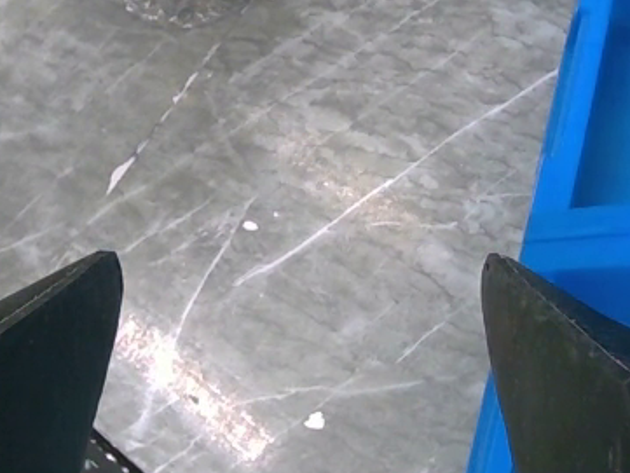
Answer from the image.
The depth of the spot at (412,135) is 366 mm.
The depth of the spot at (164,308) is 375 mm.
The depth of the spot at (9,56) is 435 mm.
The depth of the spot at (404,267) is 352 mm.
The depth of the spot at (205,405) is 359 mm.
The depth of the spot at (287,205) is 373 mm.
